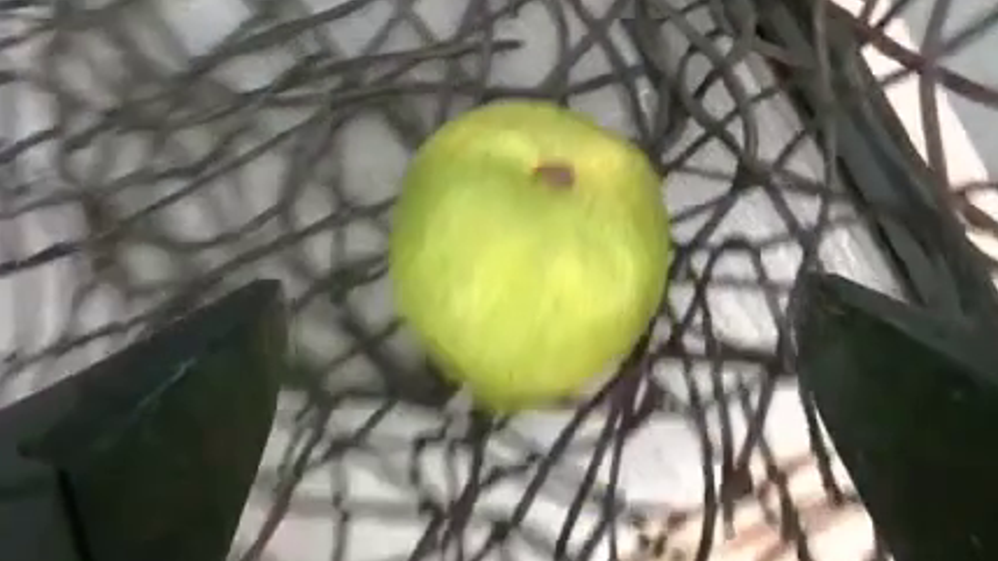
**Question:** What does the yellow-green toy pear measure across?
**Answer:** 7.6 centimeters

